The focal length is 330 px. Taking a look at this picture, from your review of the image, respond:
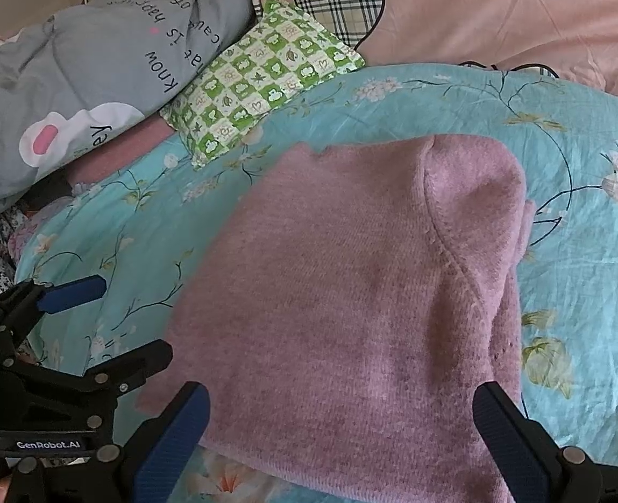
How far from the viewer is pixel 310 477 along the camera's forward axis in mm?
131

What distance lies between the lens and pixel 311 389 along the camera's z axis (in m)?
0.16

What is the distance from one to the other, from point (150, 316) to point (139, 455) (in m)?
0.26

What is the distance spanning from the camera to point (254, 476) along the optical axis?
0.525ft

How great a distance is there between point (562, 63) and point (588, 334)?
400 mm

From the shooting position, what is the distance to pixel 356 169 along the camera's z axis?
29.4cm

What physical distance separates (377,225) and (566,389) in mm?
158

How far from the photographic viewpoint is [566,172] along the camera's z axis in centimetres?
24.2

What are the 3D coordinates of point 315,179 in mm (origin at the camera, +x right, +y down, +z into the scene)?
(5, -62, 279)

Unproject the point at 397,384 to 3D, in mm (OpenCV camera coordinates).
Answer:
(41, 61, 141)

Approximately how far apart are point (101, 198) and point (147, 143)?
156 mm

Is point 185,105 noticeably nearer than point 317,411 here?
No

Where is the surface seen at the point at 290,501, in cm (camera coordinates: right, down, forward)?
(-1.3, 13.5, 14.3)

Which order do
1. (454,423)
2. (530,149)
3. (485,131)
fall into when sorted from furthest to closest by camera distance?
(485,131) > (530,149) > (454,423)

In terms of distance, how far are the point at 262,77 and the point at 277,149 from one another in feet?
0.62

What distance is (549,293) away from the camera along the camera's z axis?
0.18 meters

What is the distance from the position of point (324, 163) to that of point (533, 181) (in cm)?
20.4

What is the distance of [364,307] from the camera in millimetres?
156

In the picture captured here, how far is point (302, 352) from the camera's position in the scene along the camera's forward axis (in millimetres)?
164

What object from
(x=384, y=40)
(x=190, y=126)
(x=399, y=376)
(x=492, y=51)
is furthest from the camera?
(x=190, y=126)

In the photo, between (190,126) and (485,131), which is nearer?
(485,131)

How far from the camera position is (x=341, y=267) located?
180mm

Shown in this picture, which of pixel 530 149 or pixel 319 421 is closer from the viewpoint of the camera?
pixel 319 421
